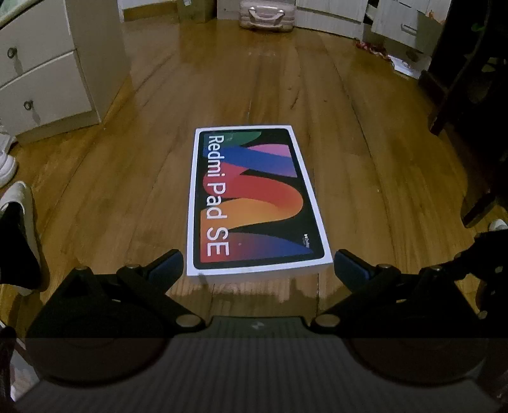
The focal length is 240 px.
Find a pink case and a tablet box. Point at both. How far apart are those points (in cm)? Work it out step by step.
Pink case: pixel (256, 15), depth ≈ 86.9 cm
Tablet box: pixel (254, 225), depth ≈ 30.7 cm
Difference in the image plane ≈ 94.1 cm
Depth difference = 86.9 - 30.7 = 56.2 cm
Total distance = √(difference in the image plane² + depth difference²) = √(94.1² + 56.2²) = 109.6 cm
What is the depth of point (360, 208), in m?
0.376
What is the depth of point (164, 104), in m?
0.512
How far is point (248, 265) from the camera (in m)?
0.277
